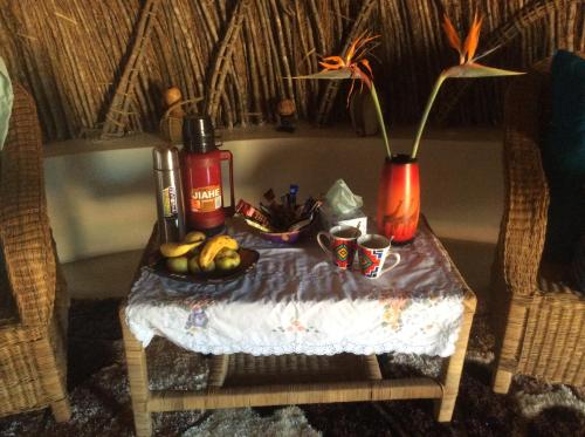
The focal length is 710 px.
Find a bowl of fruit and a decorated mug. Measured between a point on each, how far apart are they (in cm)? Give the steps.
Bowl of fruit: at (204, 259), depth ≈ 184.7 cm
Decorated mug: at (374, 255), depth ≈ 183.3 cm
Offset across the image ≈ 44.4 cm
Depth offset = 184.7 - 183.3 = 1.4 cm
Straight-line distance = sqrt(offset across the image^2 + depth offset^2) = sqrt(44.4^2 + 1.4^2) = 44.4 cm
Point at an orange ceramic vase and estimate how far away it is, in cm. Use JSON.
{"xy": [399, 199], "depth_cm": 197.1}
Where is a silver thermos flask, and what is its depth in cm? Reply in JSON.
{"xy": [169, 193], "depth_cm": 196.9}
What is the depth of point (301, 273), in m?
1.90
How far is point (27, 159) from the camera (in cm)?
202.1
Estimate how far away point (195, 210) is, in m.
2.03
